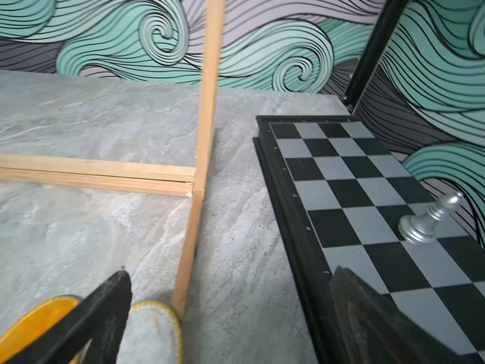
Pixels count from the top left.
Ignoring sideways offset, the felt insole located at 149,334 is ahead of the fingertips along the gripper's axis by 3.4 centimetres.
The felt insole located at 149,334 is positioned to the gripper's left.
